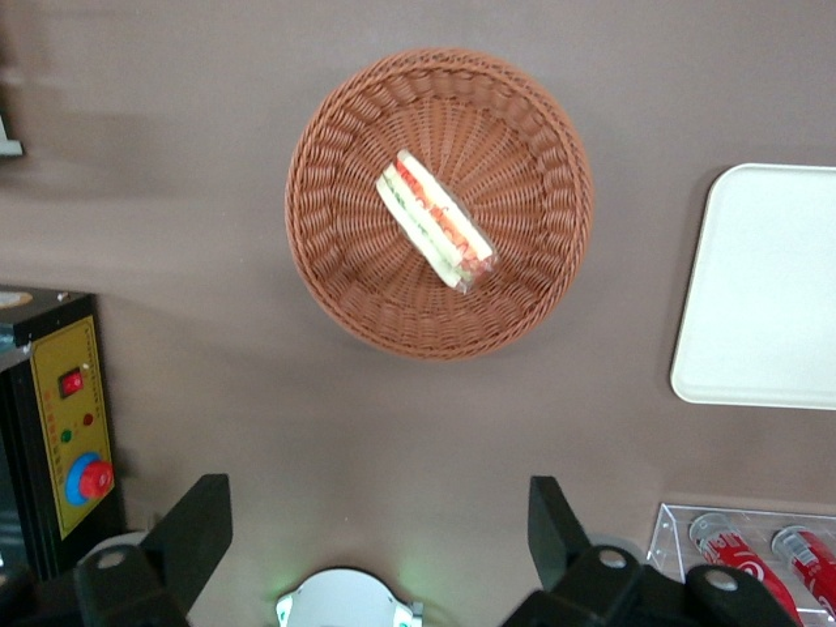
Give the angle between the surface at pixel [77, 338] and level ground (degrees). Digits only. 89
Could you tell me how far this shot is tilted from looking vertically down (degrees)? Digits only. 18
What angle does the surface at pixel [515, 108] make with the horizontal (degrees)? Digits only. 64
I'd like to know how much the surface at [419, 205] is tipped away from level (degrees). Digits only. 40
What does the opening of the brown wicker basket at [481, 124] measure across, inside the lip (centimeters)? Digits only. 27.4
